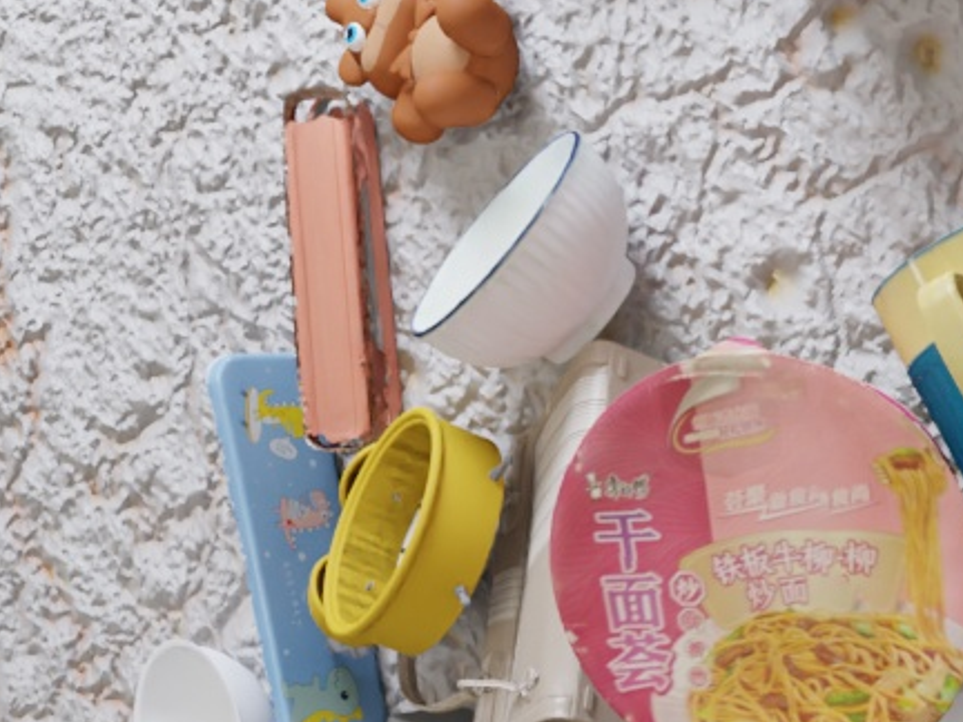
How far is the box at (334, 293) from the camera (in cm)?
103.7
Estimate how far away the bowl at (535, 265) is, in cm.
93.4
